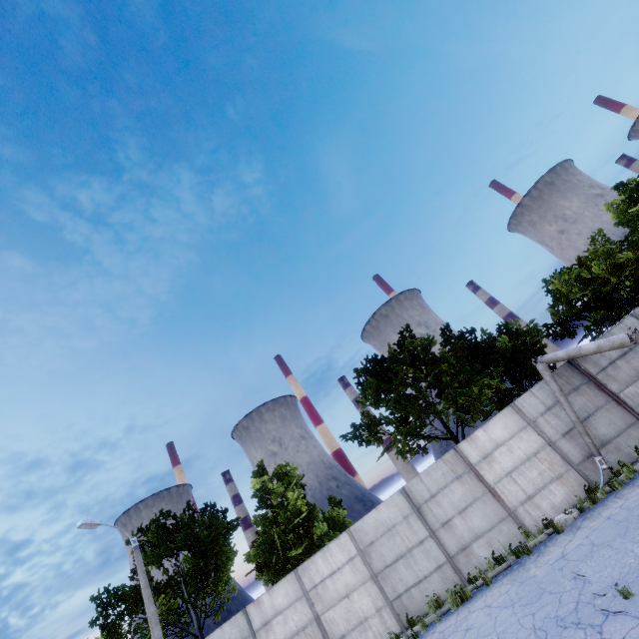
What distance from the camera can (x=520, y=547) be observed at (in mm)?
10750

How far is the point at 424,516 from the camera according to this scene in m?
13.0

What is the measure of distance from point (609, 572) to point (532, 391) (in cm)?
687

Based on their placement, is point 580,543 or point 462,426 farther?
point 462,426

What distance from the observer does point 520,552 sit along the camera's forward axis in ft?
35.5

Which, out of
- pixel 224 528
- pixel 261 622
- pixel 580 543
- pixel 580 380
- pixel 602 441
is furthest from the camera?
pixel 224 528

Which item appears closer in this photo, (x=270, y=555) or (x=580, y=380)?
(x=580, y=380)

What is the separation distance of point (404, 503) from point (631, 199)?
19.3m

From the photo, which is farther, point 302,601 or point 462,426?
point 462,426

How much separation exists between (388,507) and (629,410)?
979 cm

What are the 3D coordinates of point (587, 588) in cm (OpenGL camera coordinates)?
(609, -612, -726)

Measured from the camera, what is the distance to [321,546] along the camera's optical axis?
1572 centimetres

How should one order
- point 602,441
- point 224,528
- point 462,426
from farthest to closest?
point 224,528, point 462,426, point 602,441

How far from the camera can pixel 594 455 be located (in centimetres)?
1139

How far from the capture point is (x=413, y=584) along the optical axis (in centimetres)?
1223

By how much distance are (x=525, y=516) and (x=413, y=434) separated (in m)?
6.00

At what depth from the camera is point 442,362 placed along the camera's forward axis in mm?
16000

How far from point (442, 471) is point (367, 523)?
12.6 ft

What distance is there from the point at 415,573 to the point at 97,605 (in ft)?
52.1

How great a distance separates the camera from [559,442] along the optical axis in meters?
12.2

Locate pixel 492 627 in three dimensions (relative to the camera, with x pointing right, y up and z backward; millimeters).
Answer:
(4554, -8097, -8398)

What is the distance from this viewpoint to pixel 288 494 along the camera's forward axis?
17.2m

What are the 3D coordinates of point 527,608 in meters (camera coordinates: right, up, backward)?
(5.28, -7.33, -8.10)
